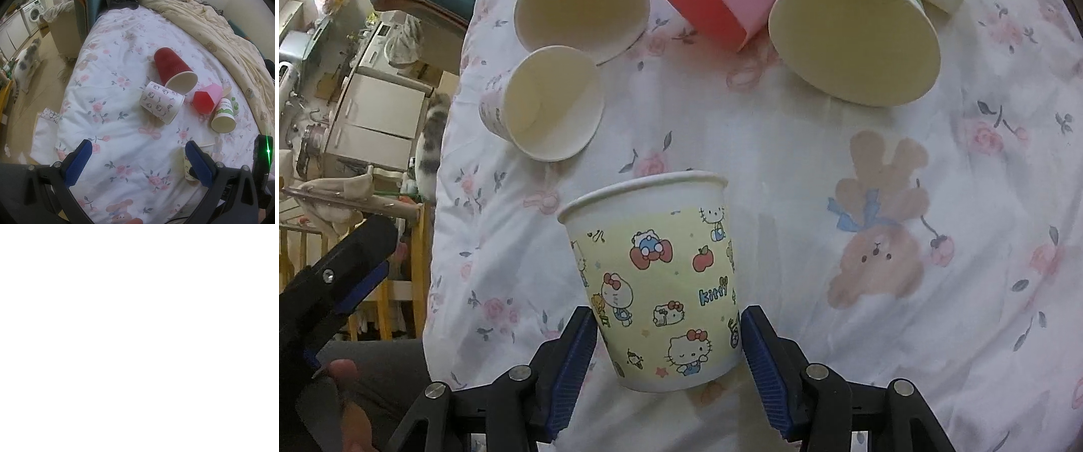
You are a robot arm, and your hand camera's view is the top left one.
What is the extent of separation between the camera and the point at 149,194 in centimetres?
16.5

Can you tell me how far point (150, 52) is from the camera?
12.40 inches

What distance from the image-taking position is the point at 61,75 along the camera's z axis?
75.3 centimetres

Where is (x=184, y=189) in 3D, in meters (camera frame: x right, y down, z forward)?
(0.098, 0.164, 0.175)

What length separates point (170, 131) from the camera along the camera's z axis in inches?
9.05

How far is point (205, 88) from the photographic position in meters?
0.237

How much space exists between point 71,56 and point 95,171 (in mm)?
927

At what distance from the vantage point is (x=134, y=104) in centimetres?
23.3

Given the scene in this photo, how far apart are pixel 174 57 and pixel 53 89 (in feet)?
3.021

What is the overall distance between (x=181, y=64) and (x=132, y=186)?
10.33 inches

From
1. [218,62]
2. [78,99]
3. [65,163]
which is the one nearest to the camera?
[65,163]

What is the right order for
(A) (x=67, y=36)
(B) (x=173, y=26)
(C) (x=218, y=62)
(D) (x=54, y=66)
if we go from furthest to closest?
(D) (x=54, y=66) → (A) (x=67, y=36) → (B) (x=173, y=26) → (C) (x=218, y=62)

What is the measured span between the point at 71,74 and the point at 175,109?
908mm

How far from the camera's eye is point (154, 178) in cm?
18.1

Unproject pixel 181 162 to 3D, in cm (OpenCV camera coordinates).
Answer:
(9.3, 10.9, 20.4)

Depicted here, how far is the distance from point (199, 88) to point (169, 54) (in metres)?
0.142

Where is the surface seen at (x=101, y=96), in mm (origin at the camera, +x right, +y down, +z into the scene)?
(-76, -32, 223)

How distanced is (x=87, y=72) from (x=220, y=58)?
0.551 metres

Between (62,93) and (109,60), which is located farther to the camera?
(62,93)

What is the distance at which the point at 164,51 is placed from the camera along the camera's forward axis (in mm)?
247

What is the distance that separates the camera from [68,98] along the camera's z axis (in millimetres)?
201

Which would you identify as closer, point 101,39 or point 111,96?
point 111,96

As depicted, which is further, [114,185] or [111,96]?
[111,96]
